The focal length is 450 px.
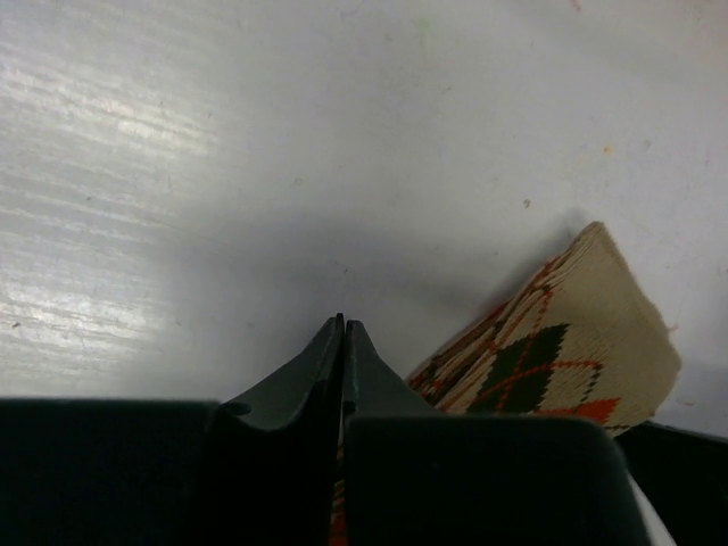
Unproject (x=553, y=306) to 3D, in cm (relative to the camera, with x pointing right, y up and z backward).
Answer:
(6.6, -1.1, -15.4)

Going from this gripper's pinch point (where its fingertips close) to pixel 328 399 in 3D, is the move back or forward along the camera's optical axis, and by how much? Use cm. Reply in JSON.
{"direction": "back", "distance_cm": 6.7}

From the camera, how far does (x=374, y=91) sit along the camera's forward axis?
0.484 ft

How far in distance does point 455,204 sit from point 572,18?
85 millimetres

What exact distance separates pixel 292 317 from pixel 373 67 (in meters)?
0.087

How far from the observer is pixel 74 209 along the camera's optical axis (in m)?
0.126

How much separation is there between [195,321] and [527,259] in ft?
0.411

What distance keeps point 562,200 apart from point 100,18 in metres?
0.167

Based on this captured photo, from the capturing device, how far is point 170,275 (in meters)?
0.136

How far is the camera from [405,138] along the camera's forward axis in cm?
15.3

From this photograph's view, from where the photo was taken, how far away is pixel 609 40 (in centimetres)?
17.4

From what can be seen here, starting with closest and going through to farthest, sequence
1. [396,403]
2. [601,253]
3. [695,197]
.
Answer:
[396,403]
[601,253]
[695,197]

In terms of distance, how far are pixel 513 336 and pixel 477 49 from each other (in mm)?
101

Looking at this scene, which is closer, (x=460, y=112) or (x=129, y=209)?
(x=129, y=209)

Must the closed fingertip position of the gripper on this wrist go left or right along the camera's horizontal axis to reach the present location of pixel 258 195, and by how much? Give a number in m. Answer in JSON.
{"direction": "left", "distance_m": 0.027}

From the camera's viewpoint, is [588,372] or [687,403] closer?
[588,372]

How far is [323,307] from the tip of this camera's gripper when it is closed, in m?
0.011

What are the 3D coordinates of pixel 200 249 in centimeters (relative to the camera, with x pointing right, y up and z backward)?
(-5.0, 0.8, -13.8)

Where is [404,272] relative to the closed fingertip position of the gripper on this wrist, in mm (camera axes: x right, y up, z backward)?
(21, 19, -11)

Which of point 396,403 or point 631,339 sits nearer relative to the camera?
point 396,403

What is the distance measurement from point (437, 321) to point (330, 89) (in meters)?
0.090

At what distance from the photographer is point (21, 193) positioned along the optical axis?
121 millimetres

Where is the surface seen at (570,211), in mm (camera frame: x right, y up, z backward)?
(84, 26, -179)

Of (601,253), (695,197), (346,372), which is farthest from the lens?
(695,197)

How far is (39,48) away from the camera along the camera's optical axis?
0.386 feet

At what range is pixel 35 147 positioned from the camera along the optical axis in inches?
4.75

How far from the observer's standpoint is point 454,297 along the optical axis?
16.8cm
